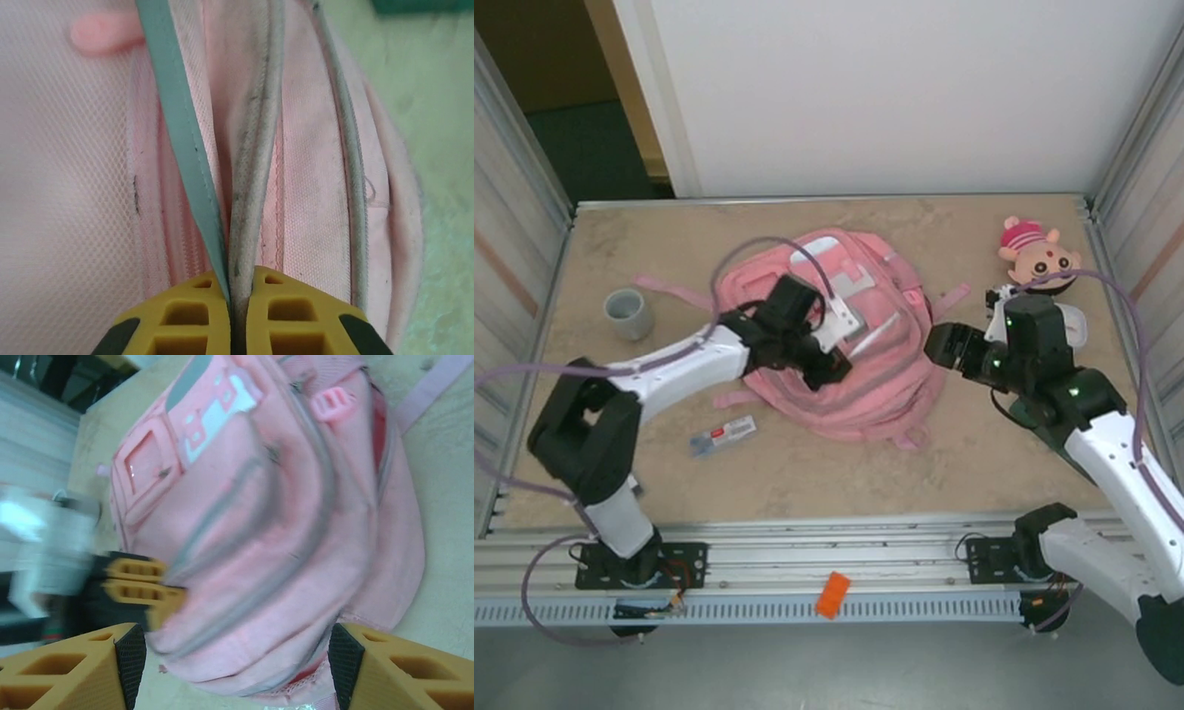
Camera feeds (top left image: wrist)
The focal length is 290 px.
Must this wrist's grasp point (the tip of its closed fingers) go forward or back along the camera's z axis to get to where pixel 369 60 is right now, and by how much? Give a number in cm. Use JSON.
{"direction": "forward", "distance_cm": 17.9}

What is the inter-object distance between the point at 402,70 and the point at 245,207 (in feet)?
0.907

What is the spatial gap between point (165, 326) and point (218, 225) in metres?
0.030

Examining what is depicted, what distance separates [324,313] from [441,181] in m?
0.251

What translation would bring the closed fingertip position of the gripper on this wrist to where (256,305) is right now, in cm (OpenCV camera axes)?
(0.3, -0.5, -2.6)

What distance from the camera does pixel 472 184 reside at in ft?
0.853

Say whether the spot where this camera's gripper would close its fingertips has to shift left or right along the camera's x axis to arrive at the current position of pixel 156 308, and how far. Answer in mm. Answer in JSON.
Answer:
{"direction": "left", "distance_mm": 20}

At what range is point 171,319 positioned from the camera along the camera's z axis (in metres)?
0.070

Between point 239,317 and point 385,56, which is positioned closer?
point 239,317

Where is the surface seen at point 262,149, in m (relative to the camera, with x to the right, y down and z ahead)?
(0.008, -0.008, 0.086)

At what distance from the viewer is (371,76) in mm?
267

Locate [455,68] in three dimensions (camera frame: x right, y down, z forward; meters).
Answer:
(0.225, -0.110, 0.292)

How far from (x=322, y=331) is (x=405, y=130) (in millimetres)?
253

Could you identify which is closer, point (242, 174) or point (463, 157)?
point (242, 174)

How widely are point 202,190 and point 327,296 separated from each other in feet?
0.138

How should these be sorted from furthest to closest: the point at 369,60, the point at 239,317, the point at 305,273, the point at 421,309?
the point at 369,60
the point at 421,309
the point at 305,273
the point at 239,317

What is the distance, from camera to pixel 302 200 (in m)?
0.119

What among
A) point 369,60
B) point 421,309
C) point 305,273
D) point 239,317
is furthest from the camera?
point 369,60

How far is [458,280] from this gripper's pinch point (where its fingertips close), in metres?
0.232

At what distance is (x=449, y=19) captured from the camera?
30.9 cm

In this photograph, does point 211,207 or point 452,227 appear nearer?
point 211,207

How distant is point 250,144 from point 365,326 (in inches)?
2.12

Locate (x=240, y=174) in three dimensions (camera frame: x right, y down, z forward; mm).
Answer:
(2, -1, 85)

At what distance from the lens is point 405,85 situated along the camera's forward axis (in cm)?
27.3

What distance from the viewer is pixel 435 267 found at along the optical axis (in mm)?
230

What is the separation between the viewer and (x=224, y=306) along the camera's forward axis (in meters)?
0.067

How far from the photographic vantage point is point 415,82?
276mm
